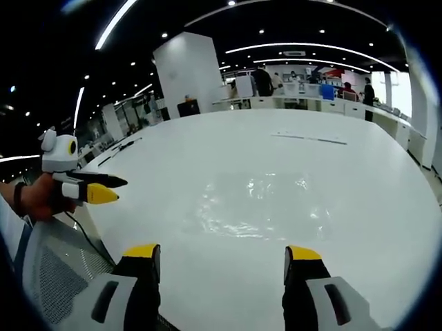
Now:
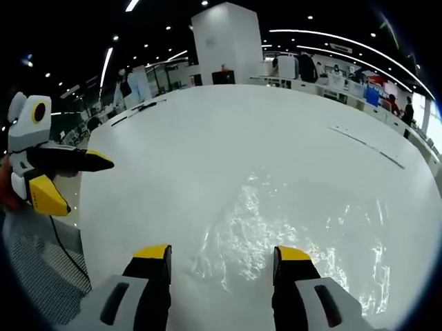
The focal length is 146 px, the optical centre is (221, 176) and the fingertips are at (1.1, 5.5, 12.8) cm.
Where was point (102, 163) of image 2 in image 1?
[120, 182]
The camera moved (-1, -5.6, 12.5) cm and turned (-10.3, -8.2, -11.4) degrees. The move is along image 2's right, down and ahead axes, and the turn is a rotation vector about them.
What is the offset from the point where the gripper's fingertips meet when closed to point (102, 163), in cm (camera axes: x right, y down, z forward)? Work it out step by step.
In image 1: (120, 182)
Lens distortion: too large to triangulate
Estimated depth ≈ 13.7 cm
Right of the camera ≈ -14.9 cm
Down from the camera ≈ -1.7 cm
Offset = (right, down, depth) - fingertips = (-14.9, -1.7, 13.7) - (1.1, 5.5, 12.8) = (-16.0, -7.2, 0.9) cm
Is that point where the fingertips would close? no
